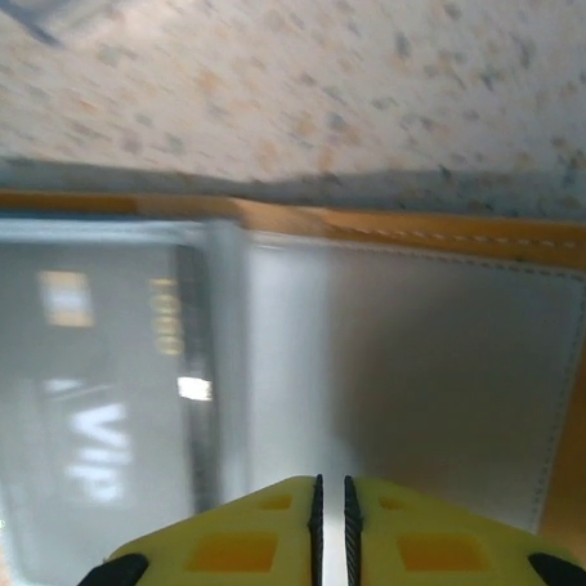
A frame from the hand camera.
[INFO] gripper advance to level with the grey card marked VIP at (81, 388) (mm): 19
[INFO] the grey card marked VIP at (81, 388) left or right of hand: left
